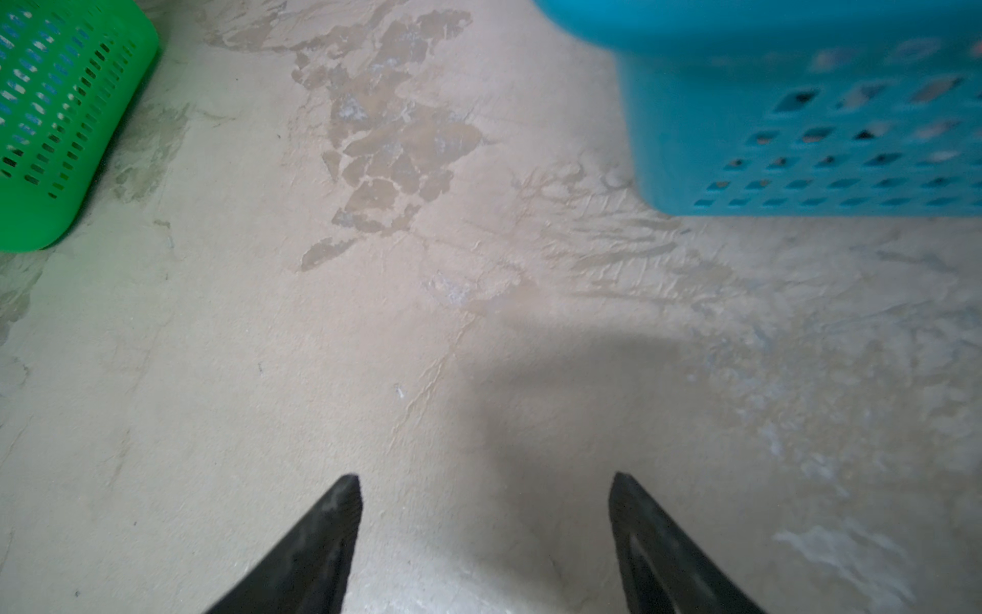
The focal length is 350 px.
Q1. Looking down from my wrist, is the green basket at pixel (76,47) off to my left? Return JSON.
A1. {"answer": true}

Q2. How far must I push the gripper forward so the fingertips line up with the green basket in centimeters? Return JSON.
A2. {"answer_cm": 22}

